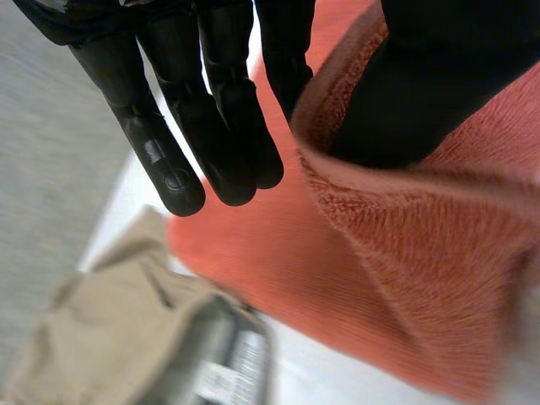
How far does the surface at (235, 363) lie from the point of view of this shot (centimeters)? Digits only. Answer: 22.1
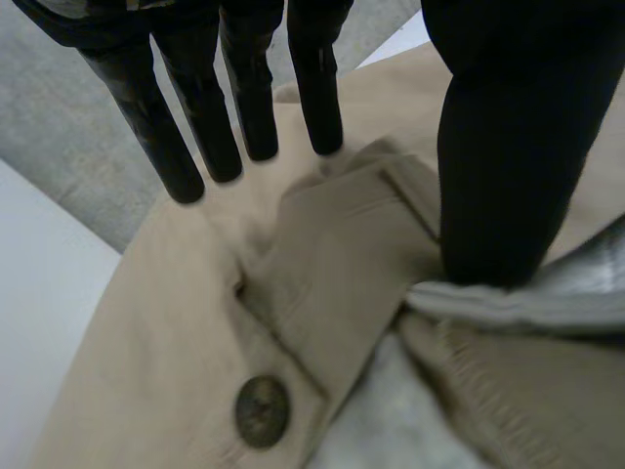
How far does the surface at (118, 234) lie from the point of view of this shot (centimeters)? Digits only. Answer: 53.8
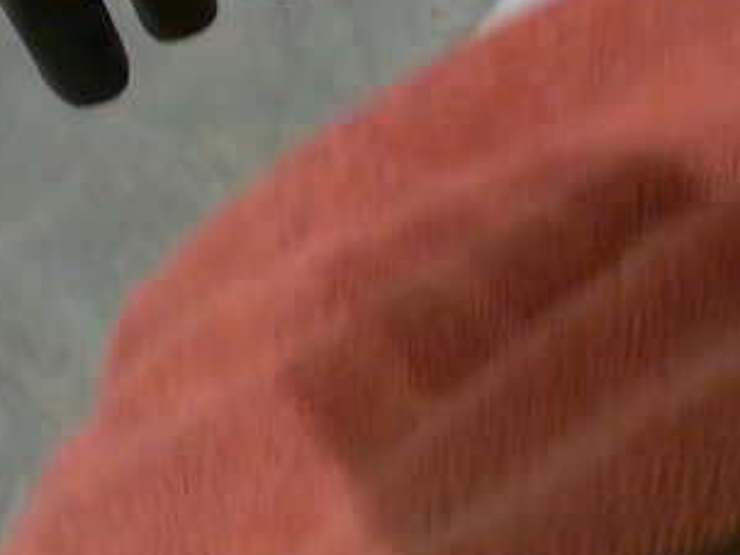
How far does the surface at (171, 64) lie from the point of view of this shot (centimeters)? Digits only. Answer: 54.6
